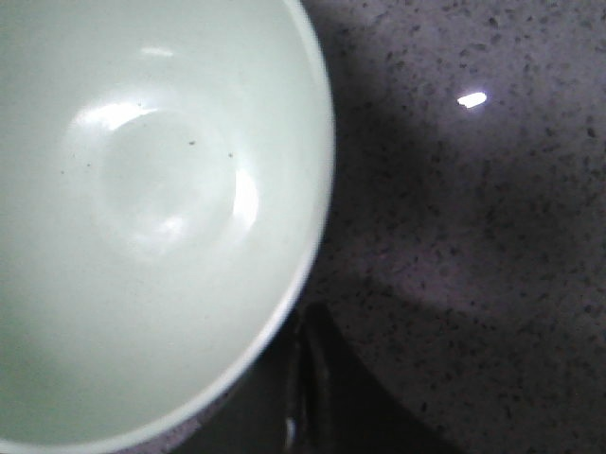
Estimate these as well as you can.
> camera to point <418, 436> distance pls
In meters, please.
0.063m
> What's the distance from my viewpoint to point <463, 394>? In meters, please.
0.136m
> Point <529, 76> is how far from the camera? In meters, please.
0.141m
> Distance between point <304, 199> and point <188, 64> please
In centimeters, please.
6.5cm
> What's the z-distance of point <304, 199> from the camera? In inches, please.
4.6in
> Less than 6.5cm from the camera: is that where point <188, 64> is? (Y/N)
N
